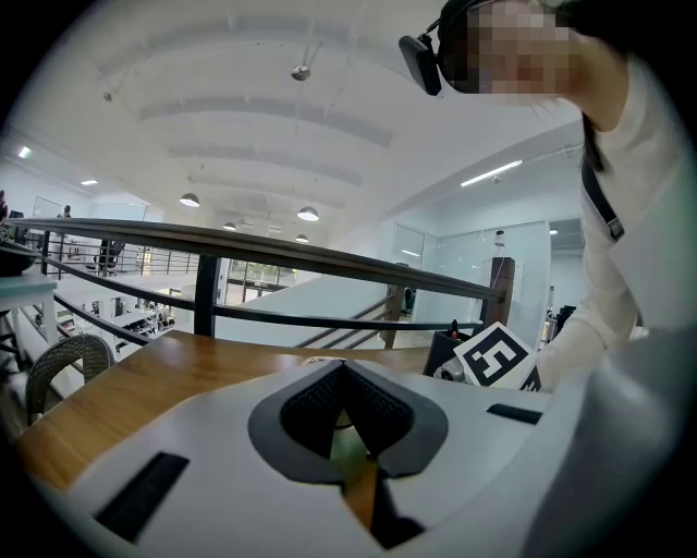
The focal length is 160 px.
**What's the distance to the spot at 270,370 from the camera position? Roughly is fine. Tell me briefly.**
It's about 0.3 m away.

**the depth at the spot at 295,192? Roughly is fine. Tell me briefly.**
It's about 4.9 m away.

**Could you check which is nearer to the camera, the spot at 309,216 or the spot at 279,283? Tell me briefly.**
I'd say the spot at 309,216.

**Which is the closer of the two, the spot at 353,159 or the spot at 313,354? Tell me briefly.**
The spot at 313,354 is nearer the lens.

**Please report the distance between the lens and the spot at 423,138. Roughly is fine. Tell me briefly.**
The spot at 423,138 sits about 1.9 m away.

